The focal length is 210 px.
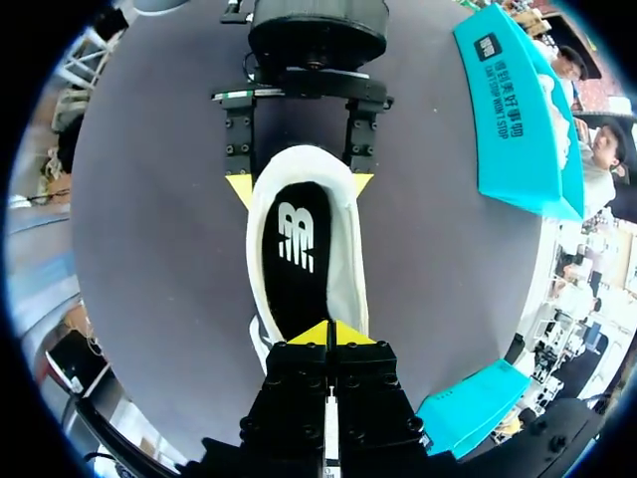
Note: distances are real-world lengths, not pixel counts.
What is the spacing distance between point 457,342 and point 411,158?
323 mm

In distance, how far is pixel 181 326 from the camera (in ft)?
0.641

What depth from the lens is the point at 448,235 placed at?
253 millimetres

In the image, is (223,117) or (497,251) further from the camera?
(497,251)

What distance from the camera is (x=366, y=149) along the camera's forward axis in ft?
0.489

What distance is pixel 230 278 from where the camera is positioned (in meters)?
0.201

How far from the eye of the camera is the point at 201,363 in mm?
209

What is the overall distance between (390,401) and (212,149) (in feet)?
0.778

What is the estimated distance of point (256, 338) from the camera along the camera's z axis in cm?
20.1

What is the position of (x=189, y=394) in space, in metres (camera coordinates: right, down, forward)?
(-0.231, 0.242, 0.212)

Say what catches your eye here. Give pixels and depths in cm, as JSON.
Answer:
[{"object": "insole", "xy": [298, 249], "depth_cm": 17.3}]

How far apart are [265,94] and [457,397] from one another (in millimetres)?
574

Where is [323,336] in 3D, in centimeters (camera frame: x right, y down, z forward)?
(-0.4, 4.5, 9.7)

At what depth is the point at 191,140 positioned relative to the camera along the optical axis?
0.163 meters

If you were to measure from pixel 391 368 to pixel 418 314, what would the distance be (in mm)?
218

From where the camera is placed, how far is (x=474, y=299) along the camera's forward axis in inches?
11.54

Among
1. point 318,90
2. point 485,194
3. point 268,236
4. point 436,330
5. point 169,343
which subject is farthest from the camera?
point 436,330

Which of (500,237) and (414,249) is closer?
(414,249)
